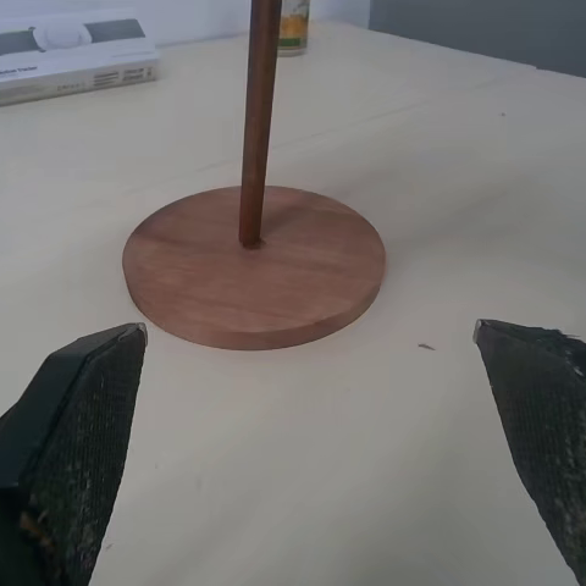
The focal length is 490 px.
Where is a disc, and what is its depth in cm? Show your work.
Position in the image: (216, 293)
Edges: (123, 268), (385, 268)
Span in pixels = 385 − 123 = 262 px
Real span ≈ 12.8 cm
Depth = focal length × real span ÷ span in pixels = 490 × 12.8 ÷ 262 = 23.9 cm
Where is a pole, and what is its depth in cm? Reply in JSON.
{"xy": [260, 141], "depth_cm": 21.0}
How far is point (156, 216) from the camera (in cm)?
27.3
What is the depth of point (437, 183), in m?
0.333
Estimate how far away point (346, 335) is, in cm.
21.4
